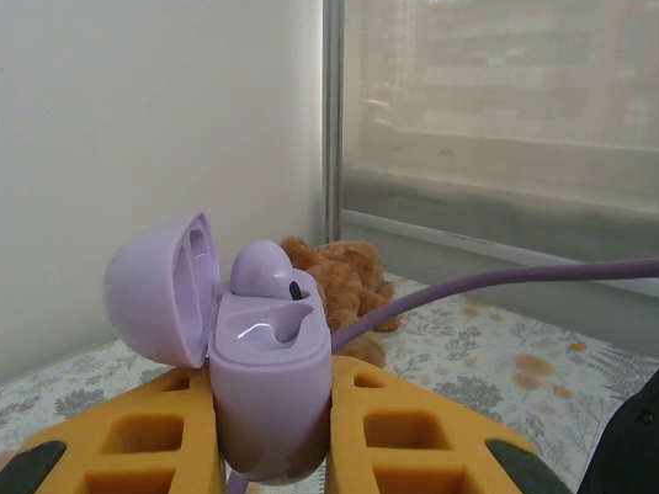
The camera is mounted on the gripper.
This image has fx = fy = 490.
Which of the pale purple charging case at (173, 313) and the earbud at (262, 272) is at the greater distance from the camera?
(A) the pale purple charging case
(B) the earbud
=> B
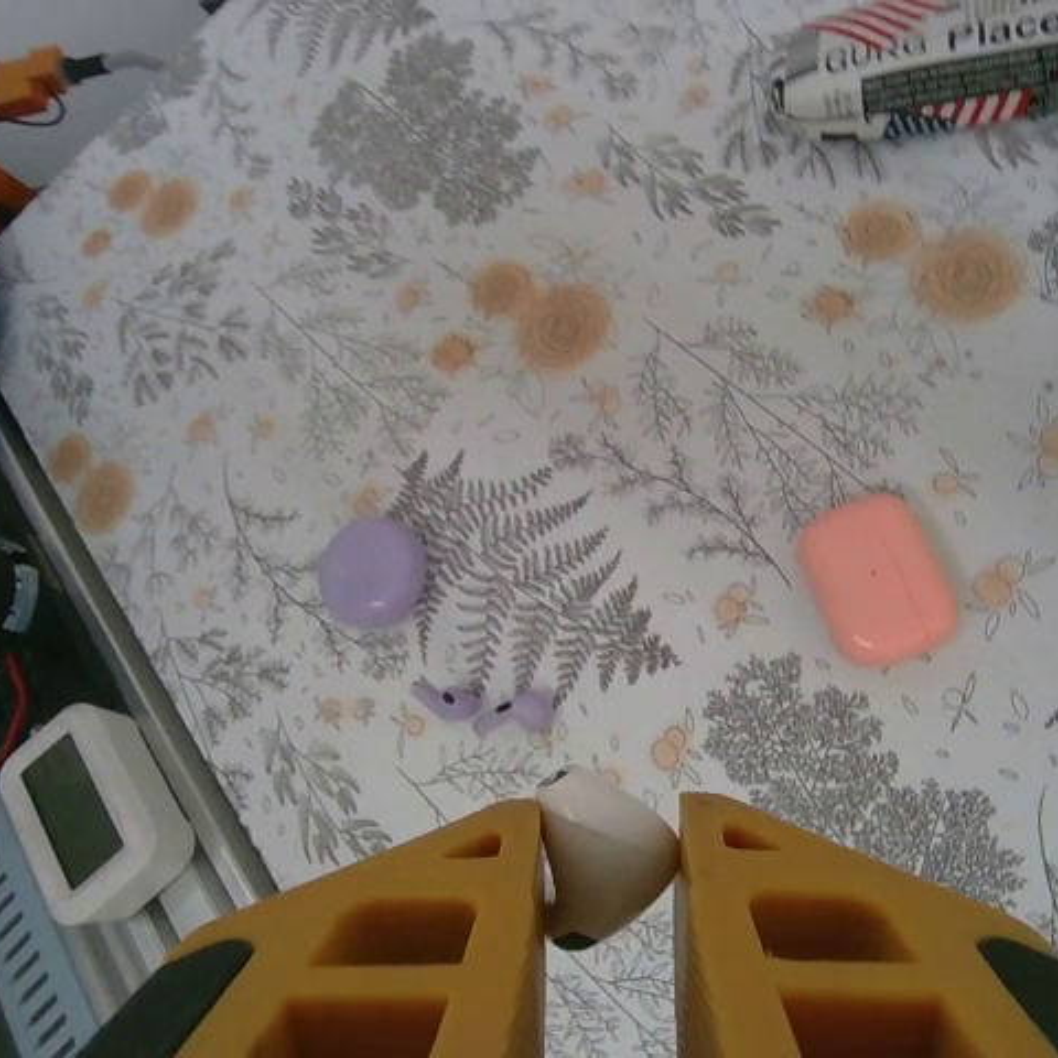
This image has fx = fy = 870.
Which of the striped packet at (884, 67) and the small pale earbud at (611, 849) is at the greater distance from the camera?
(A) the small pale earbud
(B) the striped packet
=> B
